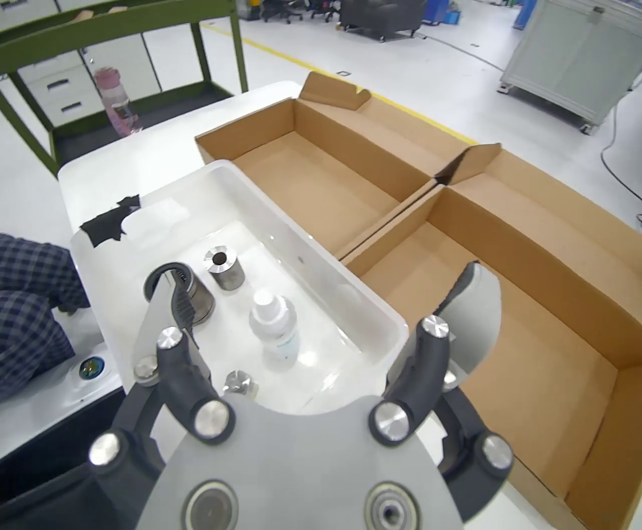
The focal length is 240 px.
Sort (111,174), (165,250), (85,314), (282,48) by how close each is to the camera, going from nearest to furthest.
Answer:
1. (165,250)
2. (111,174)
3. (85,314)
4. (282,48)

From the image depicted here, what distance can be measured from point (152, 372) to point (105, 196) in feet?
1.551

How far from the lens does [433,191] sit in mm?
315

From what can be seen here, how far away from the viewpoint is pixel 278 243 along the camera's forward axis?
31.0 cm

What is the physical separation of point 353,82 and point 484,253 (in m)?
2.401

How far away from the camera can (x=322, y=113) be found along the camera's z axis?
0.426 m

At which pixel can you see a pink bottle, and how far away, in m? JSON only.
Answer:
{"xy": [118, 107], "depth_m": 0.766}

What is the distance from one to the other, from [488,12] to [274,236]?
684.6 cm

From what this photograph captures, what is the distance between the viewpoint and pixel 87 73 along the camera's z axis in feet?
4.143

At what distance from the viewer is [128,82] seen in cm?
141.6

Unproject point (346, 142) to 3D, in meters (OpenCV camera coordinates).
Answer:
(0.062, -0.197, 0.415)

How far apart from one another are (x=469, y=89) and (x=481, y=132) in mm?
782

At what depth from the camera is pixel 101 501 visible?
40.1cm

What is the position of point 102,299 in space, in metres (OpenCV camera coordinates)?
(-0.196, 0.041, 0.218)

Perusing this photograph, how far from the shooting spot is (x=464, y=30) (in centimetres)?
324.0

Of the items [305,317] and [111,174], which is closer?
[305,317]

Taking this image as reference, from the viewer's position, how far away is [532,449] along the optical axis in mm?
214

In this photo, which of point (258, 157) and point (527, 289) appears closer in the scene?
point (527, 289)
